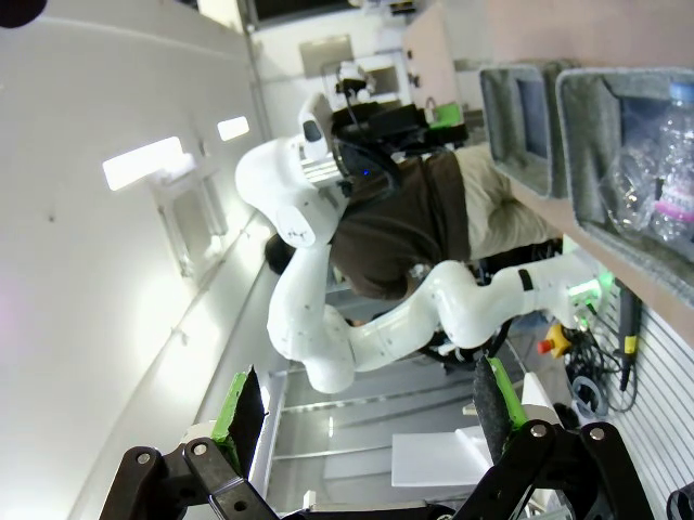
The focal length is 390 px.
From the lens, the spot at (24, 363) is about one hundred sixteen centimetres away.
The spot at (124, 260) sits one hundred ninety-seven centimetres from the camera.
The depth at the spot at (438, 76) is one hundred eighty-two centimetres.
Between the spot at (602, 414) and the spot at (355, 463), the one lying at greater depth is the spot at (355, 463).
From the spot at (24, 363) to the spot at (438, 76) it is two hundred twenty-nine centimetres.
Along the camera's viewing axis, the spot at (616, 308) is seventy-two centimetres out.
The direct distance between the spot at (228, 293) and the spot at (616, 308) works out to two hundred ninety-eight centimetres.
